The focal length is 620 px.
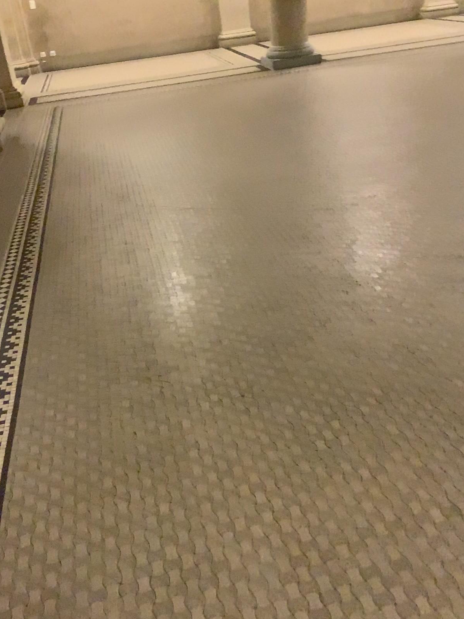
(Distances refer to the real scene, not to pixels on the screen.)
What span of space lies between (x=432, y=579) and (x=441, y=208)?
2.51 meters

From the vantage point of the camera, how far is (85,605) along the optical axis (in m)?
1.51

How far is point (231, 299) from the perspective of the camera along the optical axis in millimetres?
2864

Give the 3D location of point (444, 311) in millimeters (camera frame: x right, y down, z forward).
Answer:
(874, 6, 2577)

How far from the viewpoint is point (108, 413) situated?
219cm

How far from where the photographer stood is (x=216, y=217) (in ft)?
12.6

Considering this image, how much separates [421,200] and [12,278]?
2.40 m

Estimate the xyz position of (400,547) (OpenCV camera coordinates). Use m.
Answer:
(0.43, 0.60, 1.59)

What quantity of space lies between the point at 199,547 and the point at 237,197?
2853 millimetres

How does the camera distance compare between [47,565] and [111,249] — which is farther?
[111,249]

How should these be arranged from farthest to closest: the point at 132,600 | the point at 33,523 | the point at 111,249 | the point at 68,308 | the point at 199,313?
1. the point at 111,249
2. the point at 68,308
3. the point at 199,313
4. the point at 33,523
5. the point at 132,600

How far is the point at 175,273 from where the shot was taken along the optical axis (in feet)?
10.4

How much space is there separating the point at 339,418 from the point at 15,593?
42.9 inches

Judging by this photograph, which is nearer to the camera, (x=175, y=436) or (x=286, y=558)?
(x=286, y=558)

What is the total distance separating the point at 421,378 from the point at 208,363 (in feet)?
2.59

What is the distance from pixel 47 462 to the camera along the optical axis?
78.6 inches

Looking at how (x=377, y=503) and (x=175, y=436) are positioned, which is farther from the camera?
(x=175, y=436)

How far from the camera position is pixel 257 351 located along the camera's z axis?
2.45 metres

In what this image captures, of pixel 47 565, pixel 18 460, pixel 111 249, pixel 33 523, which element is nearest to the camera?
pixel 47 565

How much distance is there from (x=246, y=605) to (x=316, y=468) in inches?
19.6

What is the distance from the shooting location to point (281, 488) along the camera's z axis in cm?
180

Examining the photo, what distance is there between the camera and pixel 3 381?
2450 millimetres

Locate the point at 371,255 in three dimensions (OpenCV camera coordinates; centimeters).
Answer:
(70, -27, 312)
